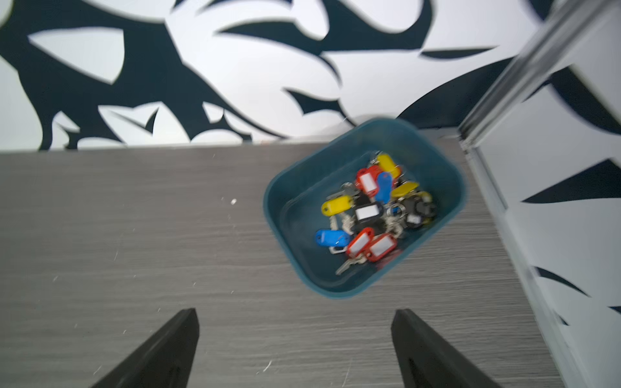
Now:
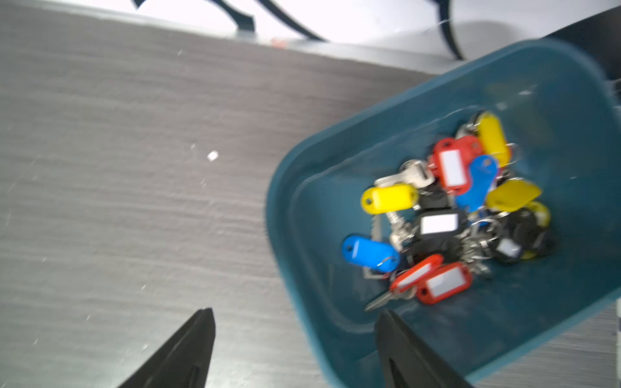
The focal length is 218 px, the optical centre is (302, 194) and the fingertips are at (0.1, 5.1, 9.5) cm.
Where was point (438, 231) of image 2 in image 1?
[368, 217]
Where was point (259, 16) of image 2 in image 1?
[253, 133]
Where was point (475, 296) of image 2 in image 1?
[400, 250]
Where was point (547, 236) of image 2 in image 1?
[431, 206]
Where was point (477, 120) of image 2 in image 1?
[376, 157]
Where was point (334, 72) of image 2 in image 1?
[297, 149]
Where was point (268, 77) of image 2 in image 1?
[262, 158]
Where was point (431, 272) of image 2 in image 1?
[371, 242]
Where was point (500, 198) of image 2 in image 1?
[397, 191]
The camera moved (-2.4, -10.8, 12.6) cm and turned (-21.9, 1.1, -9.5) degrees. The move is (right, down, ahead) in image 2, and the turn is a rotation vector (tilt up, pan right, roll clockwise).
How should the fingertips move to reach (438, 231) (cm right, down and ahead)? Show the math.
Same point in image 1: (368, 217)
Lens distortion: small
Corrected for the turn = (368, 217) rotated by (21.9, -1.1, 9.5) degrees = (367, 143)
Shift in y = 143 - 231 = -88 px
Pixels from centre = 143 - 194 = -51 px
Depth = (focal length * move down - pixels from centre * move ahead) / shift = (218 * (-10.8) - (-51) * 12.6) / (-88) = (-2354.4 - (-642.6)) / (-88) = -1711.8 / (-88) = 19.5 cm
Right of the camera: about 12.3 cm
Down from the camera: about 3.1 cm
From the fingertips = (right, down, depth) - fingertips = (12.3, 3.1, 19.5) - (0.1, 5.1, 9.5) = (12.2, -2.0, 10.0) cm
Would closing now pinch that exact spot? no
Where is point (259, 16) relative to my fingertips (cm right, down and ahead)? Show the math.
Same point in image 1: (253, 133)
Lens distortion: small
Corrected for the turn = (253, 133) rotated by (21.9, -1.1, 9.5) degrees = (258, 16)
Shift in x = 258 - 259 = -1 px, too small to triangulate
Depth by eye: about 20.9 cm
Right of the camera: about -4.0 cm
Down from the camera: about -16.0 cm
From the fingertips = (right, down, depth) - fingertips = (-4.0, -16.0, 20.9) - (0.1, 5.1, 9.5) = (-4.1, -21.1, 11.4) cm
Would closing now pinch that exact spot? no
